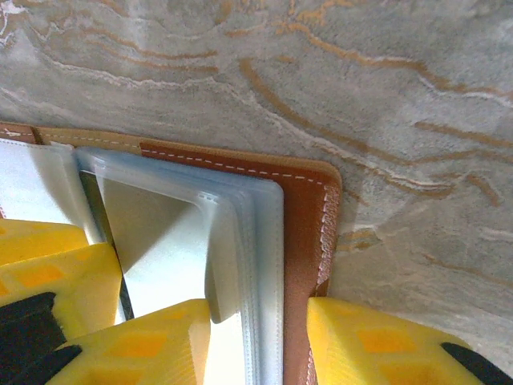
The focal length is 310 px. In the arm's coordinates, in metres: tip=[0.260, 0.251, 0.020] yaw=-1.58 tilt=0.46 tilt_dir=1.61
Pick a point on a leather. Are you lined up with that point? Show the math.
Leather: pixel (310, 184)
Where the gripper would land: (261, 311)
Gap right in the image ~ 0.011 m
Gap up in the image ~ 0.042 m
Image right, in the arm's axes = (cos(yaw), sin(yaw)) = (cos(-1.58), sin(-1.58)) = (-0.009, -1.000)
Image up, in the arm's axes = (-sin(yaw), cos(yaw)) = (1.000, -0.009)
Move = gap right * image right + gap up * image up = 0.011 * (-0.009, -1.000) + 0.042 * (1.000, -0.009) = (0.042, -0.011) m
New position = tip + move = (0.260, 0.251) + (0.042, -0.011) = (0.302, 0.240) m
Length of the move = sqrt(0.042**2 + (-0.011)**2) = 0.043 m
Lined up (within 0.02 m)? 0.043 >= 0.02, so no
